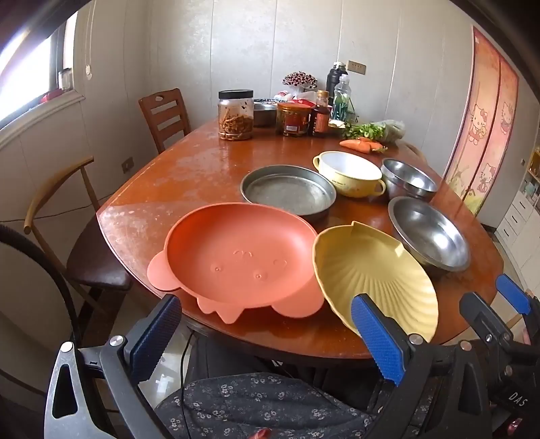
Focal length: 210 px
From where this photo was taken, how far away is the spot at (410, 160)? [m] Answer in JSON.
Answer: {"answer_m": 0.557}
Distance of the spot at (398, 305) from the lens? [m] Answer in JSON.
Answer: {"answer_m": 0.173}
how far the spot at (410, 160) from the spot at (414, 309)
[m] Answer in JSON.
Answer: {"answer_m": 0.616}
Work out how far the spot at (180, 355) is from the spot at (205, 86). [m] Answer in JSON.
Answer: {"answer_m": 1.557}
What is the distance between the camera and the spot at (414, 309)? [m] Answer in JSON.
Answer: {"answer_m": 0.168}
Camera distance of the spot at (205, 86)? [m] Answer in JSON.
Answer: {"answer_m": 1.070}
